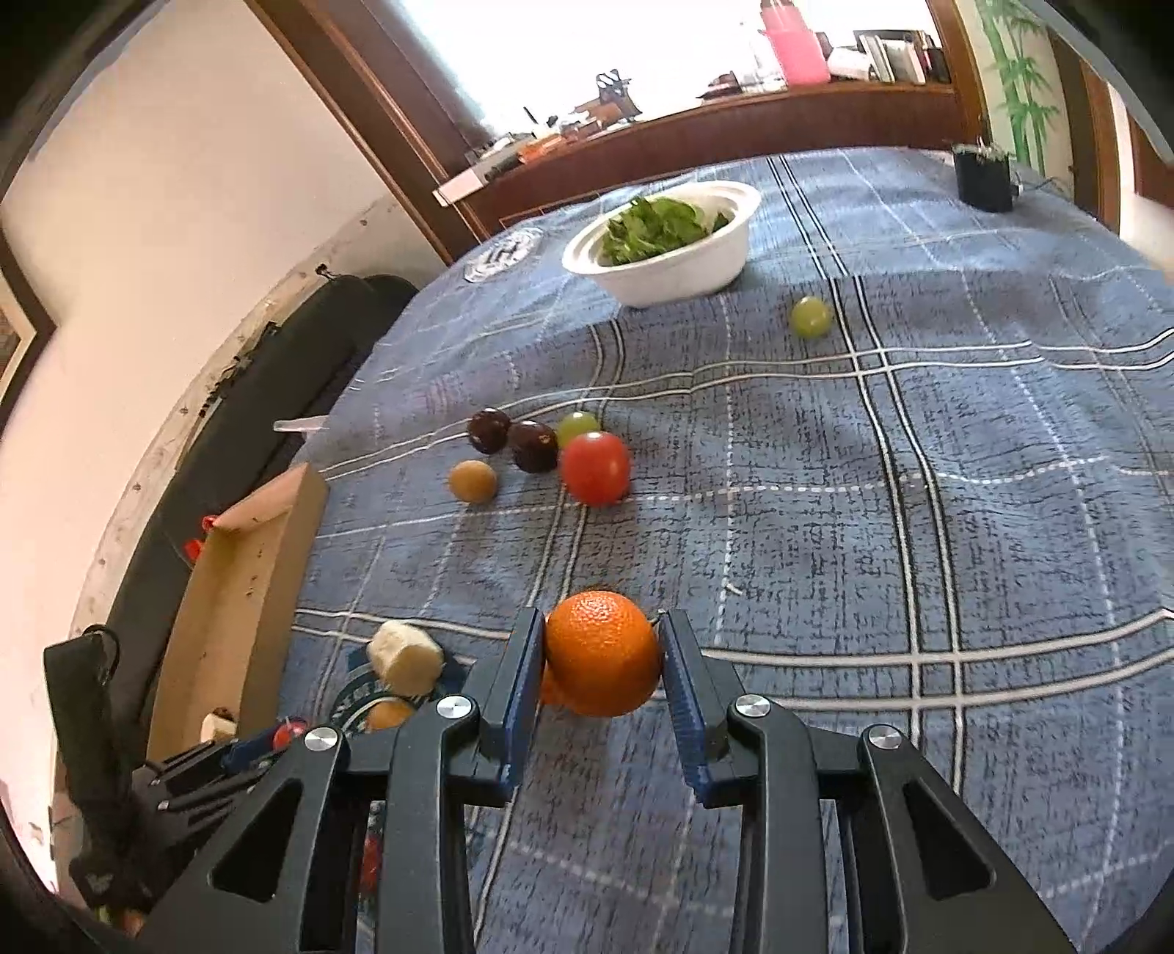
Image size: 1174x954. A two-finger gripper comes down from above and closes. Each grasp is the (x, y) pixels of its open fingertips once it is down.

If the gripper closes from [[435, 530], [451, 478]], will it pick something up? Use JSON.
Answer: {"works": false, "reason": "misses"}

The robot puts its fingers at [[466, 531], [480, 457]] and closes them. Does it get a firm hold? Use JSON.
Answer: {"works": true}

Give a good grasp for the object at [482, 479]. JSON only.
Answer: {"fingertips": [[470, 525], [484, 459]]}

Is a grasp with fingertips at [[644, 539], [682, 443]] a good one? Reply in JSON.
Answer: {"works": false, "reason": "misses"}

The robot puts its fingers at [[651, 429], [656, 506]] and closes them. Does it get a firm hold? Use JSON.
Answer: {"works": false, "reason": "slips"}

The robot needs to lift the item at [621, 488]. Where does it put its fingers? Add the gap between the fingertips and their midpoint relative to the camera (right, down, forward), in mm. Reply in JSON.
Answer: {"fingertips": [[575, 545], [629, 424]], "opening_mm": 71, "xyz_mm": [2, -12, 213]}

